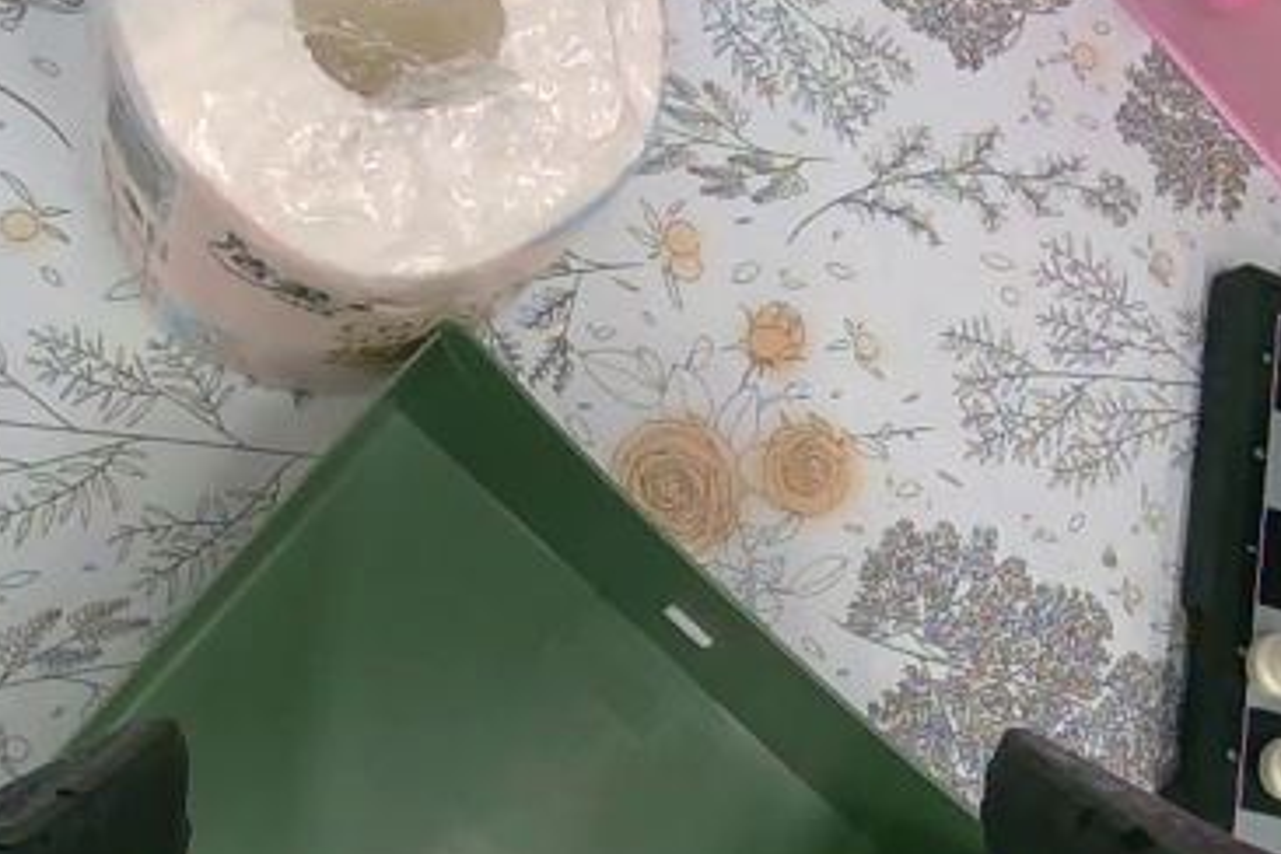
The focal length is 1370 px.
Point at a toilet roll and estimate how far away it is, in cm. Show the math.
Pixel: (383, 8)
Edge pixels: (111, 71), (663, 57)
Size in the image = √((663 - 111)² + (71 - 57)²) = 552 px
Real size ≈ 10.5 cm
Distance = focal length · real size / size in the image = 1370 · 10.5 / 552 = 26.1 cm
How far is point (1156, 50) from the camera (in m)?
0.453
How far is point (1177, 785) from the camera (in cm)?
41.4
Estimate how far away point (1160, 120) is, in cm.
45.0
